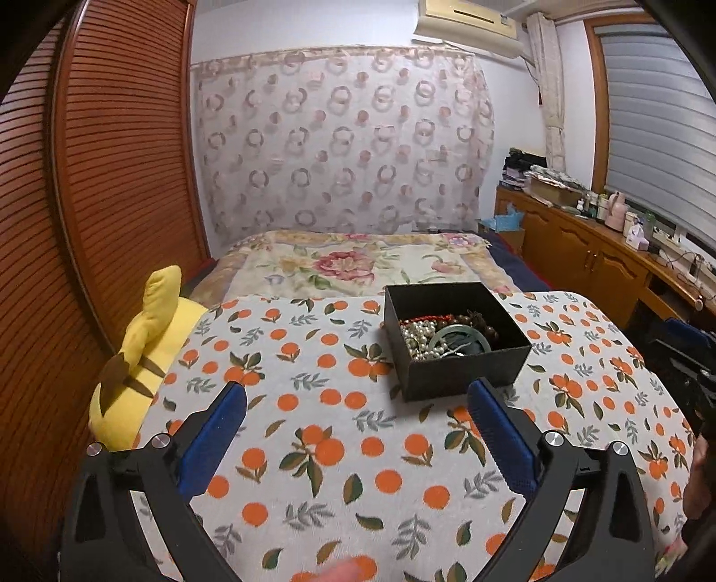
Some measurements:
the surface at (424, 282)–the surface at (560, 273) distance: 3.5 feet.
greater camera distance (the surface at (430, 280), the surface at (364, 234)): The surface at (364, 234).
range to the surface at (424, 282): 3.4 feet.
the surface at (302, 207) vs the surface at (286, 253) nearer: The surface at (286, 253).
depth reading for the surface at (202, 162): 5.5 feet.
